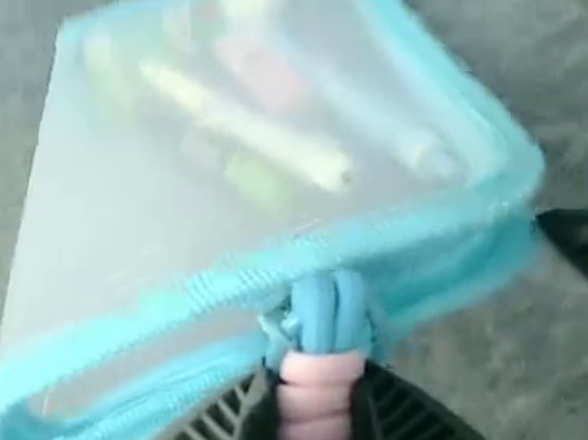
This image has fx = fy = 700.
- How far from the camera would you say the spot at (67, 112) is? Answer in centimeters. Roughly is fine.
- Close to 28 cm.
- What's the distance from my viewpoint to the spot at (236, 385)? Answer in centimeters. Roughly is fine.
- Depth: 12 cm.
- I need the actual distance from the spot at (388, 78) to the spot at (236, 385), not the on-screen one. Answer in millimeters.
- approx 151 mm
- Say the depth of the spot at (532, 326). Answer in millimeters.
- 221 mm, roughly.
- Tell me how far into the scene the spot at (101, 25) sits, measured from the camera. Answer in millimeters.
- Maybe 306 mm.
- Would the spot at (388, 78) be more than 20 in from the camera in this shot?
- No
